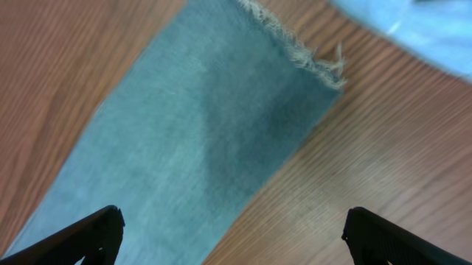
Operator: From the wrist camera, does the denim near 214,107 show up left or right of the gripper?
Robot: Looks like left.
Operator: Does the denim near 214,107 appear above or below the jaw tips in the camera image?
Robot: The denim near 214,107 appears above the jaw tips in the camera image.
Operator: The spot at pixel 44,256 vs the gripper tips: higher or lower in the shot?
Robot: In the shot, the spot at pixel 44,256 appears lower than the gripper tips.
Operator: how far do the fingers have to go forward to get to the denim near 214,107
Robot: Around 12.7 cm to go.
